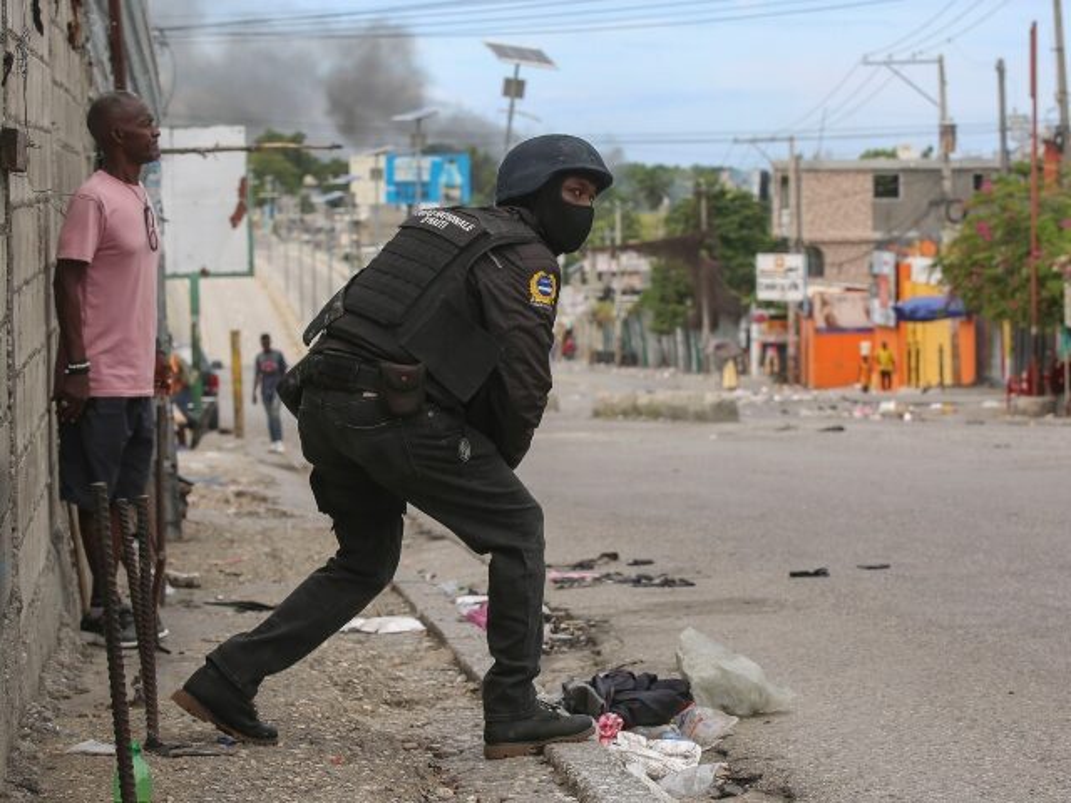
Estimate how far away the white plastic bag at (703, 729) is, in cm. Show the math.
Edges: (681, 713), (728, 736)
True size ≈ 15.9 cm
Apparent size = √((728 - 681)² + (736 - 713)²) = 52 px
Focal length ≈ 1980 px
Distance from the camera = focal length × true size / apparent size = 1980 × 15.9 / 52 = 605.4 cm
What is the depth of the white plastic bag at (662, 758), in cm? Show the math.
Edges: (610, 746), (701, 759)
True size ≈ 26.2 cm
Apparent size = √((701 - 610)² + (759 - 746)²) = 92 px
Distance from the camera = focal length × true size / apparent size = 1980 × 26.2 / 92 = 563.9 cm
